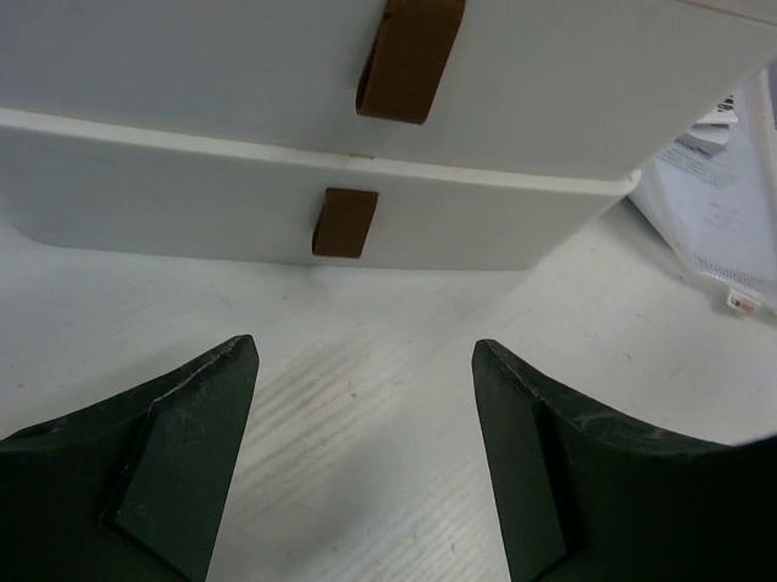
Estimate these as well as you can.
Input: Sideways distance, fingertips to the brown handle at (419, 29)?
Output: 1.5 cm to the right.
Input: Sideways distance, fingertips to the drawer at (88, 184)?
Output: 9.9 cm to the left.
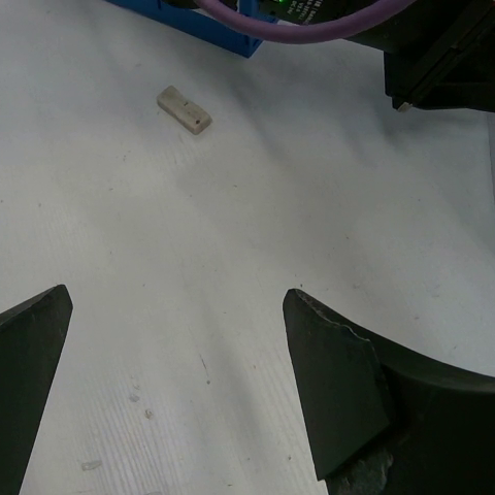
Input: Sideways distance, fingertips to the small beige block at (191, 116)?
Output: 0.3 cm to the right.
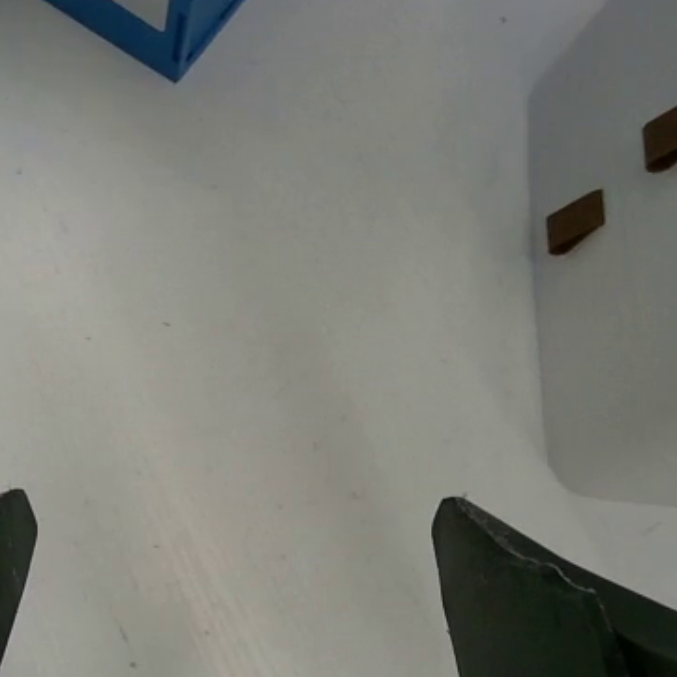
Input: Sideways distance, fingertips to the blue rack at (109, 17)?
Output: 7.8 cm to the left.
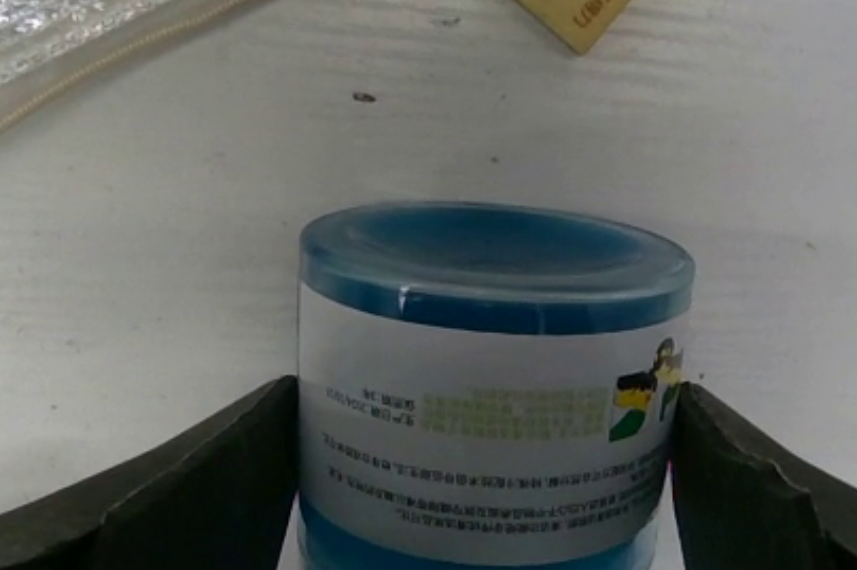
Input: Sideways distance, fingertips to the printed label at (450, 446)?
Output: 0.3 cm to the left.
